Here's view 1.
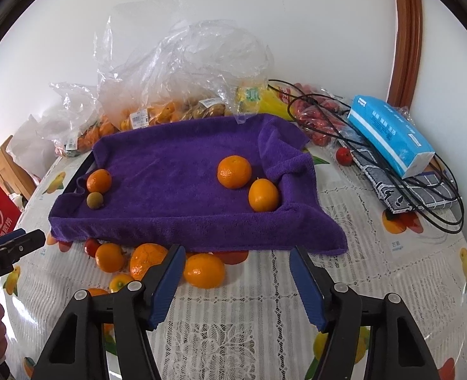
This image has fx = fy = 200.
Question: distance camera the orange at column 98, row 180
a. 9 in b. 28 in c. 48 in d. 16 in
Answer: a

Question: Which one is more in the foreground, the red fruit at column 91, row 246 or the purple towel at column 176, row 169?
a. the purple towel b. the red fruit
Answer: b

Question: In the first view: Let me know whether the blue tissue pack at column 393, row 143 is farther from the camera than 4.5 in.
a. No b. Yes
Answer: b

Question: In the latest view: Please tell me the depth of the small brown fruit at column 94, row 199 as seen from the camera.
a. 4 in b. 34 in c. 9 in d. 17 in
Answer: c

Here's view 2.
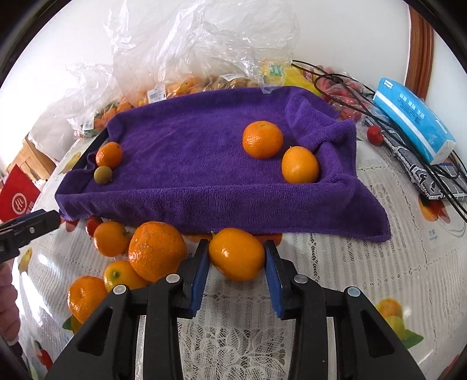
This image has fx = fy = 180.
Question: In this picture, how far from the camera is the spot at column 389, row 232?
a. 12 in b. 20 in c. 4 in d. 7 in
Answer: c

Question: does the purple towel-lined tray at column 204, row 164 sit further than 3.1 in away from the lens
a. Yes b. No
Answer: a

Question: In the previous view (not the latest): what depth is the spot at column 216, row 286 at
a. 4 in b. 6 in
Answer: b

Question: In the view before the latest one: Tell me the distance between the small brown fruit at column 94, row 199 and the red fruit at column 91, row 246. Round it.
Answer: 3 in

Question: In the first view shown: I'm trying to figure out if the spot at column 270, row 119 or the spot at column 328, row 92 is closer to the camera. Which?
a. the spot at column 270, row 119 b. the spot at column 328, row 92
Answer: a

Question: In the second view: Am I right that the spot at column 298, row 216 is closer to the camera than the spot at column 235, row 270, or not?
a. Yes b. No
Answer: b

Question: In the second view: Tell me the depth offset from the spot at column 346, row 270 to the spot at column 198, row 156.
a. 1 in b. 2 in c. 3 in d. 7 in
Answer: c

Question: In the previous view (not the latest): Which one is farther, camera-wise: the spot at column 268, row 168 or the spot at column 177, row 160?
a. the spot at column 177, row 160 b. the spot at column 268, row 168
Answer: a

